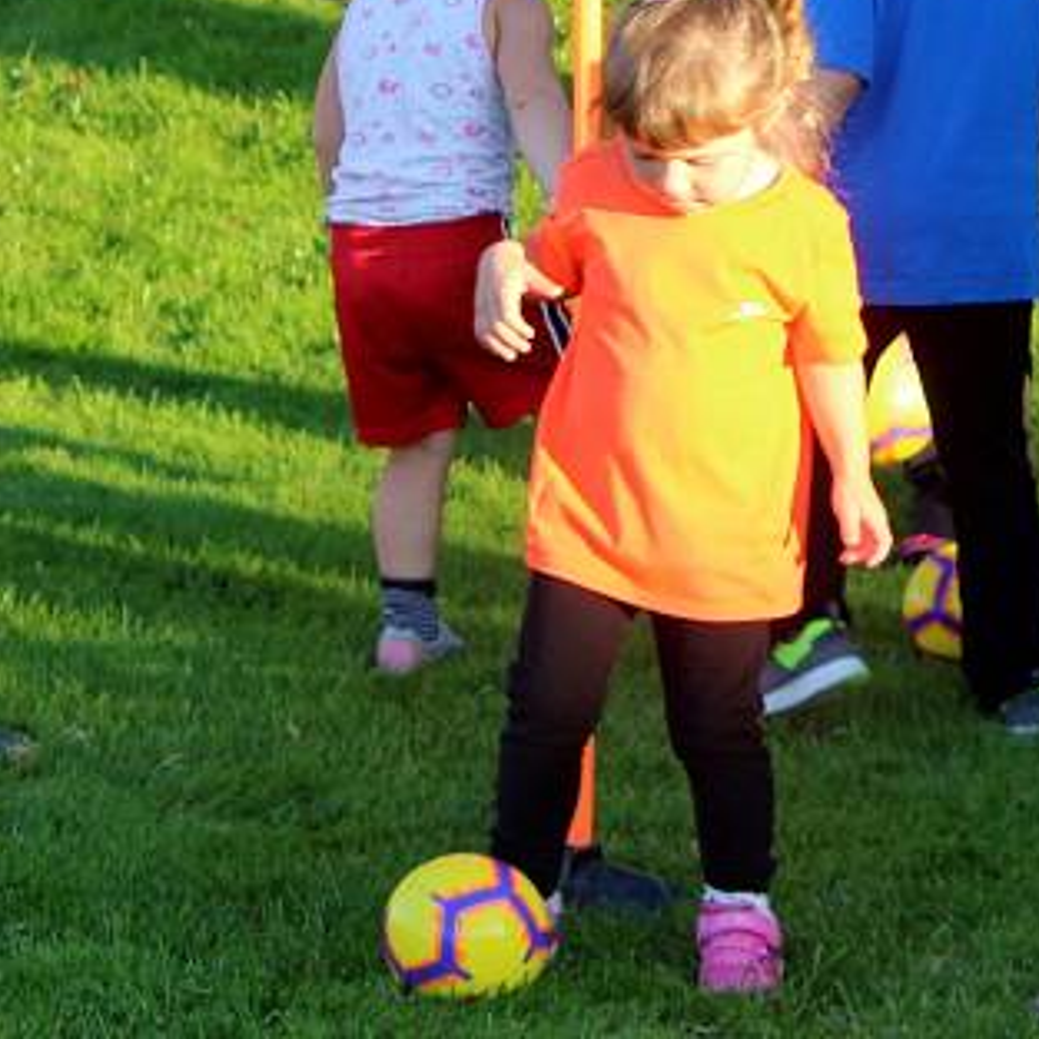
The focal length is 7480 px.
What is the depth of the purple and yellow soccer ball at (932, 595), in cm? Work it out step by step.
Endpoints: (943, 542), (943, 662)
Actual size: about 17.5 cm
Size in pixels = 662 - 542 = 120 px
Depth = focal length * actual size / size in pixels = 7480 * 17.5 / 120 = 1090.8 cm
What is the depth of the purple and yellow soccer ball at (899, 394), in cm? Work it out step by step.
Endpoints: (889, 344), (905, 465)
Actual size: about 19.9 cm
Size in pixels = sqrt((905 - 889)^2 + (465 - 344)^2) = 122 px
Depth = focal length * actual size / size in pixels = 7480 * 19.9 / 122 = 1220.1 cm
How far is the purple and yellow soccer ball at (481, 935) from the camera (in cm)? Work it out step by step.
Endpoints: (381, 934), (559, 934)
Actual size: about 20.0 cm
Size in pixels = 559 - 381 = 178 px
Depth = focal length * actual size / size in pixels = 7480 * 20.0 / 178 = 840.4 cm
